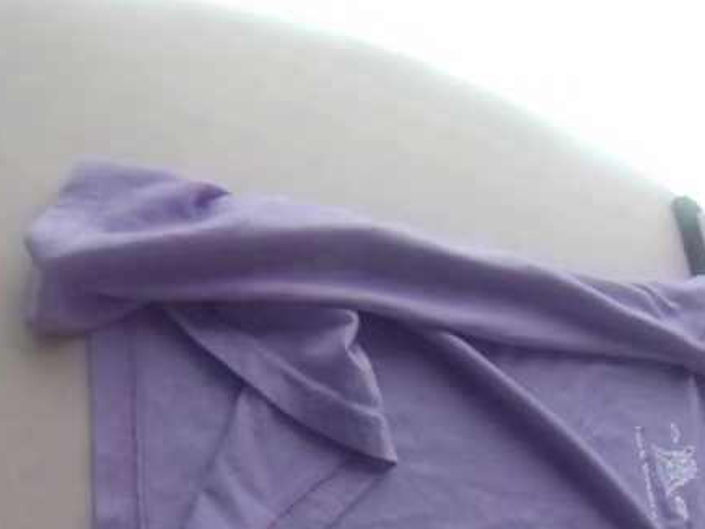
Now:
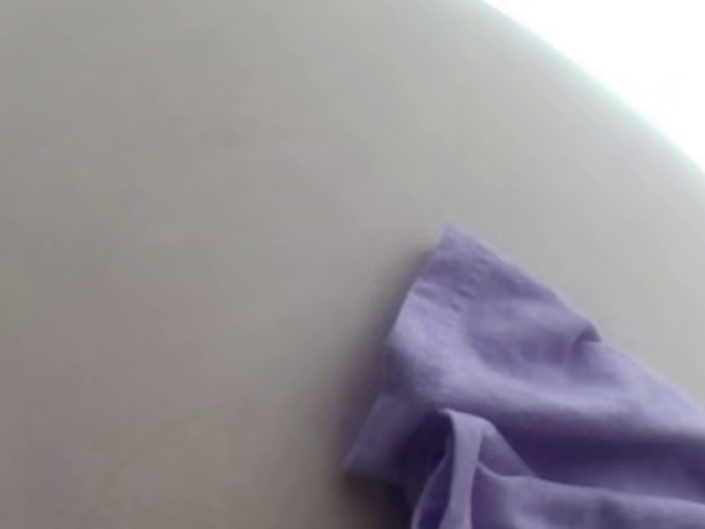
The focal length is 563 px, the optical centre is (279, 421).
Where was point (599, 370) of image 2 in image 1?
[217, 210]
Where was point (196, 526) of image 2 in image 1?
out of view
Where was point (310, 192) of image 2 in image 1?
out of view
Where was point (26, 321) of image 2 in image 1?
out of view
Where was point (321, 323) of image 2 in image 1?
[0, 250]
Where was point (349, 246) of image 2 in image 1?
[16, 198]
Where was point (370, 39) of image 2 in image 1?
[32, 55]
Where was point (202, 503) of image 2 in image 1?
out of view
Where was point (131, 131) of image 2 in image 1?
out of view
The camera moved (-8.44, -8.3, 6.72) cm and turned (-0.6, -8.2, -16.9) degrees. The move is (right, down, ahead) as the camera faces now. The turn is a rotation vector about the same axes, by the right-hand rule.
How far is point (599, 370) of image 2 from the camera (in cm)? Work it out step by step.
Match in image 1: (217, 210)
Lens distortion: too large to triangulate
Depth ≈ 19.0 cm
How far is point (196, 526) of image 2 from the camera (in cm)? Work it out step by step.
Match in image 1: out of view, so can't triangulate
Depth ≈ 16.6 cm
